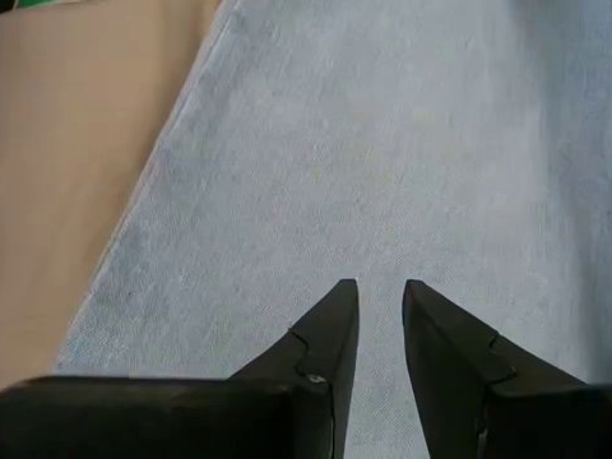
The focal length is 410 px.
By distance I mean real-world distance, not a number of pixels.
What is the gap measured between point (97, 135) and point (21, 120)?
0.138 ft

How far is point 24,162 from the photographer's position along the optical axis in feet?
0.640

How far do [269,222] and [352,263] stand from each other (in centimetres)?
4.4

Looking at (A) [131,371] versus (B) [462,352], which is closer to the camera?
(B) [462,352]

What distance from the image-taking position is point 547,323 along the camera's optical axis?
19.5 cm

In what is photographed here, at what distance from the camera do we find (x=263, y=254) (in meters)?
0.192

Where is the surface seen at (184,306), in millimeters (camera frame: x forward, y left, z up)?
(180, 52, -33)

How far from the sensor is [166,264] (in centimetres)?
18.1

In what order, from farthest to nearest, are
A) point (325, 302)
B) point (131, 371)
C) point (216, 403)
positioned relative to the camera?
point (131, 371), point (325, 302), point (216, 403)

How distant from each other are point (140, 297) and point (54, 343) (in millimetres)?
36

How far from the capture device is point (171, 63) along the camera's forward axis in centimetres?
19.9

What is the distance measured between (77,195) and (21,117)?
5.5cm

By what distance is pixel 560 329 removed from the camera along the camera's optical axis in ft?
0.639

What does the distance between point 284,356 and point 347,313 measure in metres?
0.021

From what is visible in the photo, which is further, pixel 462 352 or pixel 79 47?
pixel 79 47

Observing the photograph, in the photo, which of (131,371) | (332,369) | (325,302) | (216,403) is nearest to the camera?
(216,403)

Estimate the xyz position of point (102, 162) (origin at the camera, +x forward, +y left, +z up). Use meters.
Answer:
(0.188, 0.089, 0.029)

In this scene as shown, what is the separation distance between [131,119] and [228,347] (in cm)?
11.1

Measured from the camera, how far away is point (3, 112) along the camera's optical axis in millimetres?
206

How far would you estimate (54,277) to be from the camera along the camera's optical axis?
0.581ft

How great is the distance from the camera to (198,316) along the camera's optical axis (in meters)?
0.180

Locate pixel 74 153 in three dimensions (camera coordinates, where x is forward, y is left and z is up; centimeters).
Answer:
(19.2, 10.3, 3.4)

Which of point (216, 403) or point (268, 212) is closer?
point (216, 403)
